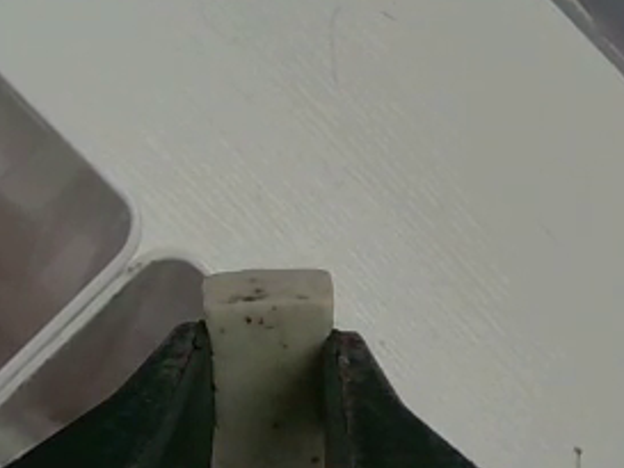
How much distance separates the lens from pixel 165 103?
33.2 cm

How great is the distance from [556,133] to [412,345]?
12.9 cm

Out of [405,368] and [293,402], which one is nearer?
[293,402]

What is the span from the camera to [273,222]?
1.083 ft

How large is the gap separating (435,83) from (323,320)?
260 millimetres

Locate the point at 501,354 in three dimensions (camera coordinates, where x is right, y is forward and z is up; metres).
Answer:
(0.073, 0.345, -0.047)

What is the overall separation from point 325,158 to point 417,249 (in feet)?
0.164

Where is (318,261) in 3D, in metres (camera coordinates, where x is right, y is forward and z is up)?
(0.003, 0.331, -0.010)

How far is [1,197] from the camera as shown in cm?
19.9

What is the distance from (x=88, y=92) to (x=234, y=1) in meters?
0.075

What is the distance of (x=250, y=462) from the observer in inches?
5.59

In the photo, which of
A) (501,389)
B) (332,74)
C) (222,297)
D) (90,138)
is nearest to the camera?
(222,297)

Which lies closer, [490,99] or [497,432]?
[497,432]

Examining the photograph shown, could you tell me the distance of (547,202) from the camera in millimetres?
381

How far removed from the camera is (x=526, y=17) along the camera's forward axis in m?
0.415

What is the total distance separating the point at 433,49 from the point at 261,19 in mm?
78

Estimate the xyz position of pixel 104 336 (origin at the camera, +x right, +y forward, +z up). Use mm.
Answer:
(-42, 180, -21)

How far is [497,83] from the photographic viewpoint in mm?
395

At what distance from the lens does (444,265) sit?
13.80 inches

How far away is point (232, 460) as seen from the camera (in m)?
0.142

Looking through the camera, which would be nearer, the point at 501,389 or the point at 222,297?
the point at 222,297

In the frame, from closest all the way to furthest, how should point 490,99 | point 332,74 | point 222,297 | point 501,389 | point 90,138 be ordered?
point 222,297 → point 90,138 → point 501,389 → point 332,74 → point 490,99

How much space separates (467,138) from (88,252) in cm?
22.6
